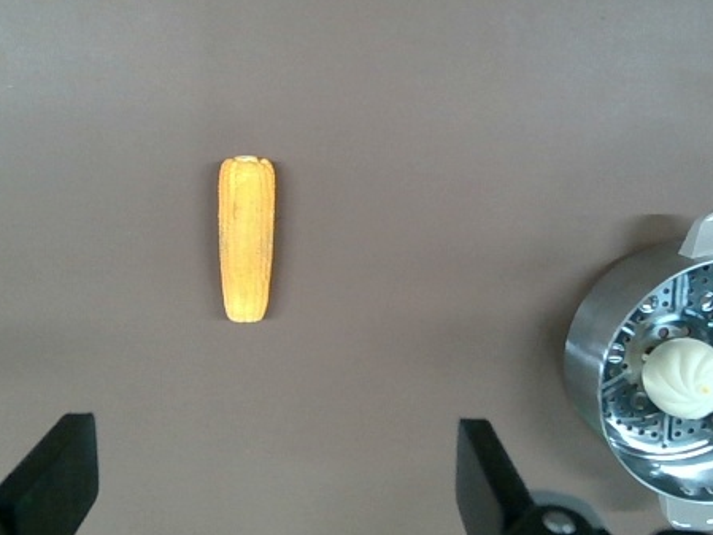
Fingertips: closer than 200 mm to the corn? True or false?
false

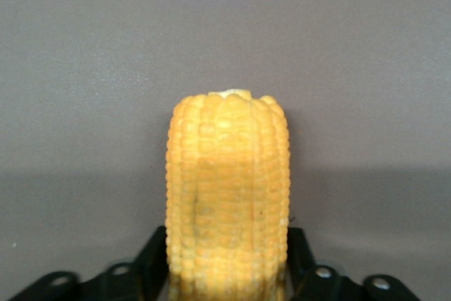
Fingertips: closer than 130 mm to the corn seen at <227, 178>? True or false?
true

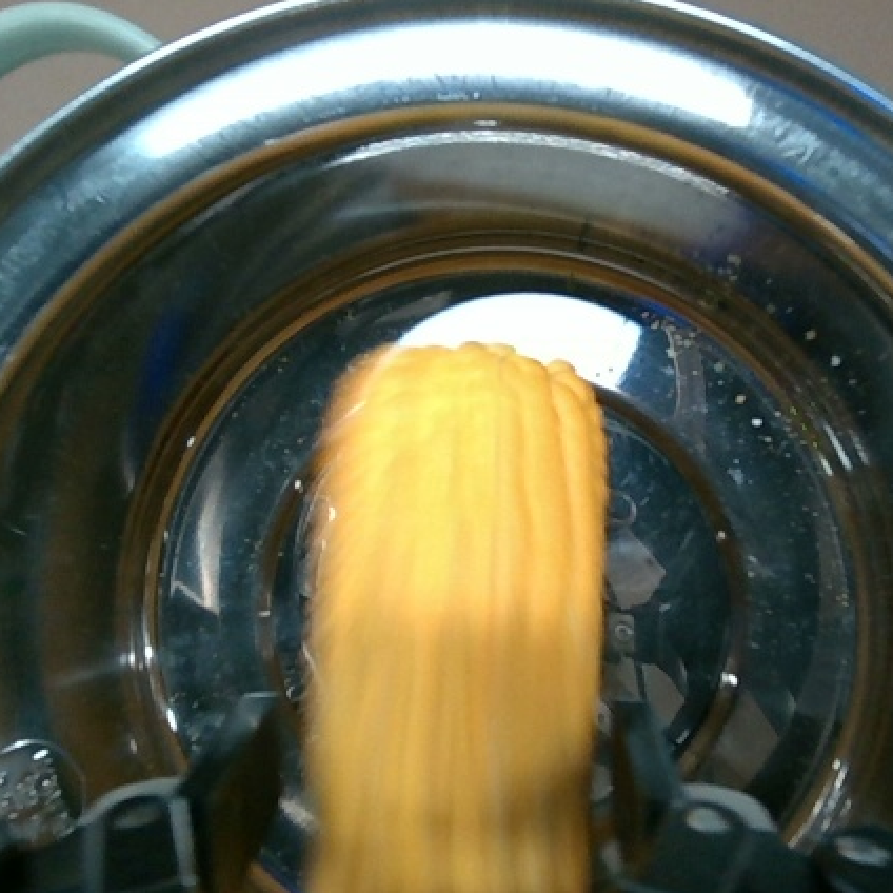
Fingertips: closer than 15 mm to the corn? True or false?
false

